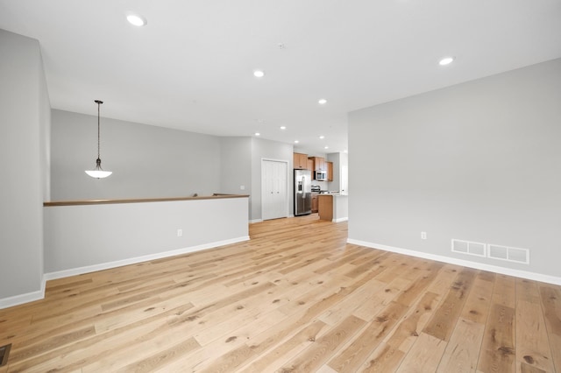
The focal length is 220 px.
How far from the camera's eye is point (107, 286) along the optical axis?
2762 millimetres

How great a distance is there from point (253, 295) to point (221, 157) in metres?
5.54

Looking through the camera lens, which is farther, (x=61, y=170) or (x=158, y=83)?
(x=61, y=170)

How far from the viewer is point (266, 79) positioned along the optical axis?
3268mm

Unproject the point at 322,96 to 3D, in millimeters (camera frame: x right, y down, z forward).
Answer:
(725, -1565, 3902)

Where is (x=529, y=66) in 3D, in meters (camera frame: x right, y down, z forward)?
(3.23, -1.56, 2.92)

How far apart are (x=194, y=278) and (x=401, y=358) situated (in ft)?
7.99

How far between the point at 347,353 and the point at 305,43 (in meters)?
2.92

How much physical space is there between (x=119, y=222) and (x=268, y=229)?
351 cm

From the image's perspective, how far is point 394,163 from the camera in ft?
13.5

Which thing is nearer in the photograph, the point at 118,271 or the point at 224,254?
the point at 118,271

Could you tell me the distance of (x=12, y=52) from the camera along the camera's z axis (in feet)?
7.68

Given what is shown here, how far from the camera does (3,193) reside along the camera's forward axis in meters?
2.30

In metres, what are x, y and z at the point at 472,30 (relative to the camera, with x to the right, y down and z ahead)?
(1.91, -1.56, 2.23)

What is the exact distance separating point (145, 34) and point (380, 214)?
4403mm

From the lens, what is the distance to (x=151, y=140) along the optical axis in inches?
230

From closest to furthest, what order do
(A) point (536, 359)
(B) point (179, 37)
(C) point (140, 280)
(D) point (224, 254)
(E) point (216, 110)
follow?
(A) point (536, 359), (B) point (179, 37), (C) point (140, 280), (D) point (224, 254), (E) point (216, 110)

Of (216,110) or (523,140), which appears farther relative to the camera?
(216,110)

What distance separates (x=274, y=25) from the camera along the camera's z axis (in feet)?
7.18

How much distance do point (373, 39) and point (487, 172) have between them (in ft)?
8.34

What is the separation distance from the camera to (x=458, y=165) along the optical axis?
343 centimetres

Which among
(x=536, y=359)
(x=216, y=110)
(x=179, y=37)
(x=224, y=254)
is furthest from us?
(x=216, y=110)

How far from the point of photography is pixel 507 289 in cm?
266
